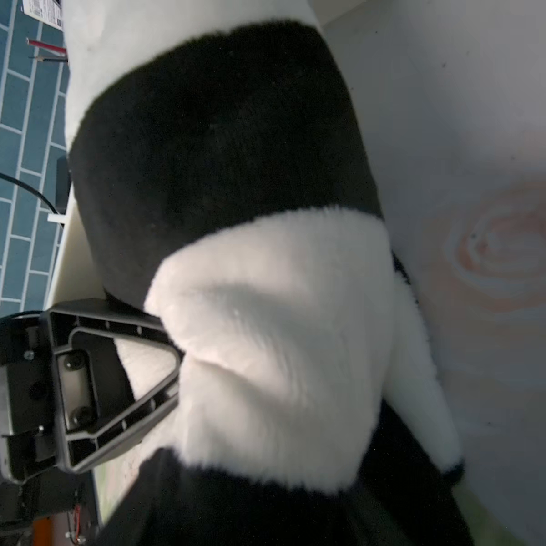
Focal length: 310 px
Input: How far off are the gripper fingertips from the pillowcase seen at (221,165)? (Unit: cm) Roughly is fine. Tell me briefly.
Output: The separation between the fingertips and the pillowcase seen at (221,165) measures 8 cm.
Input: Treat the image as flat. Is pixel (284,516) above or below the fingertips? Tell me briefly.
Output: Pixel (284,516) appears below the fingertips in the image.
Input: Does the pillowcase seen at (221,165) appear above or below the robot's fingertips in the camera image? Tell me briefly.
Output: In the camera image, the pillowcase seen at (221,165) is above the robot's fingertips.
